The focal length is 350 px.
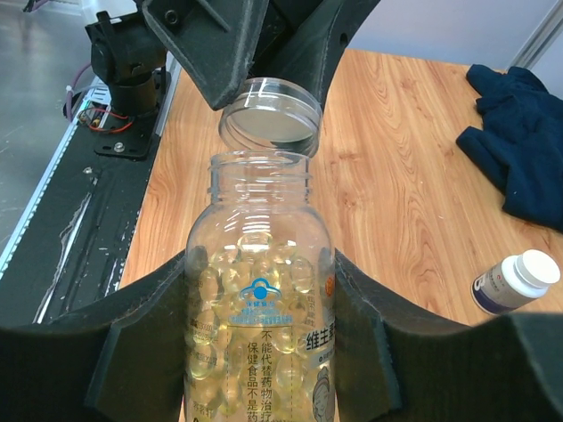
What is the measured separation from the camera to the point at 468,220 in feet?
1.645

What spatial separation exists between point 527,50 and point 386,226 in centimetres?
61.8

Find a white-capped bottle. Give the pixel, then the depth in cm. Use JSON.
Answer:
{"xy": [517, 281], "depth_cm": 37.0}

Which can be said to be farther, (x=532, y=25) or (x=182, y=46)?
(x=532, y=25)

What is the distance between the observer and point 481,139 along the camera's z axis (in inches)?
22.35

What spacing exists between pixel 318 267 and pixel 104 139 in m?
0.468

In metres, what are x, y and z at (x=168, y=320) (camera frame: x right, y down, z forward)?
(-0.032, 0.031, 0.098)

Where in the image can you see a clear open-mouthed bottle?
(261, 301)

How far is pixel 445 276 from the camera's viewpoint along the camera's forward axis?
0.441 meters

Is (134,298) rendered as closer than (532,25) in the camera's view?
Yes

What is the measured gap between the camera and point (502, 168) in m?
0.534

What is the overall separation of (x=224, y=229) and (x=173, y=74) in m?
0.572

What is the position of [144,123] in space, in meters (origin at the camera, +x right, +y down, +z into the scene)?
(-0.201, -0.129, 0.504)

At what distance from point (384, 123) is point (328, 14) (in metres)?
0.459

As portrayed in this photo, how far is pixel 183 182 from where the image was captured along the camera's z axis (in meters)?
0.464

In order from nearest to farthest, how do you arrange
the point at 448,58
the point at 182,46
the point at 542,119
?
1. the point at 182,46
2. the point at 542,119
3. the point at 448,58

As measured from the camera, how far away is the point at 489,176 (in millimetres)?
554

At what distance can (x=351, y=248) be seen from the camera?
17.47 inches

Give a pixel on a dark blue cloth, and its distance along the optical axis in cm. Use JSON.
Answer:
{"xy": [521, 132], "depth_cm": 60.0}

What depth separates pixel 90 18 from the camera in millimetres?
390
